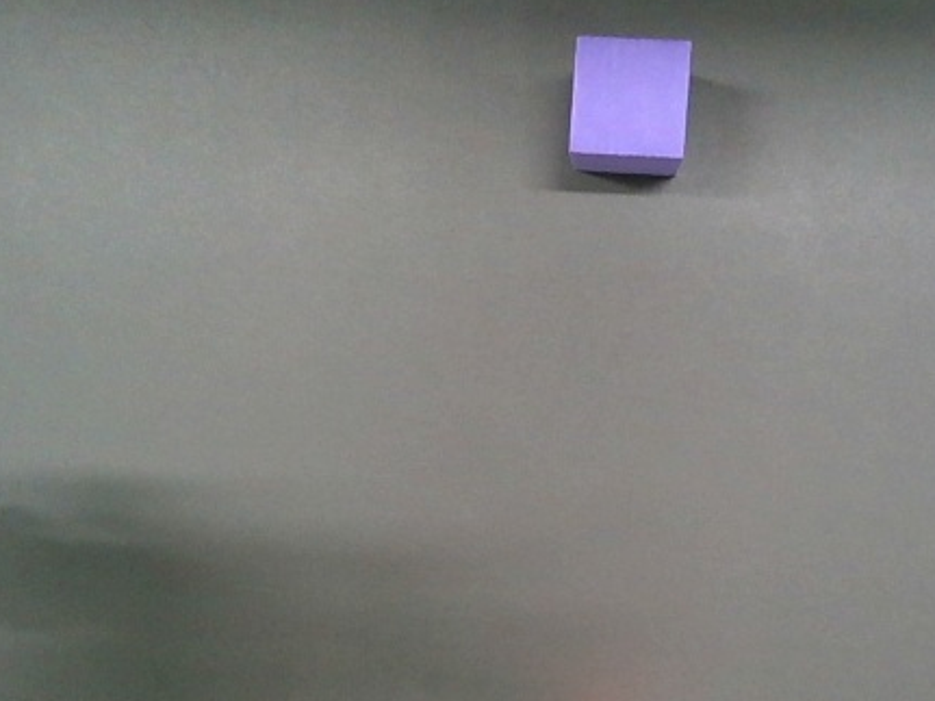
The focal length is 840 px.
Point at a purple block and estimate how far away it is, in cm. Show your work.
Pixel: (630, 116)
Edge pixels: (574, 102), (686, 109)
Size in pixels = sqrt((686 - 574)^2 + (109 - 102)^2) = 112 px
Actual size ≈ 6.0 cm
Depth = focal length * actual size / size in pixels = 840 * 6.0 / 112 = 45.0 cm
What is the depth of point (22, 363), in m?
0.547
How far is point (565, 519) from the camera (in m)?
0.538
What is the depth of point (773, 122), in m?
0.495
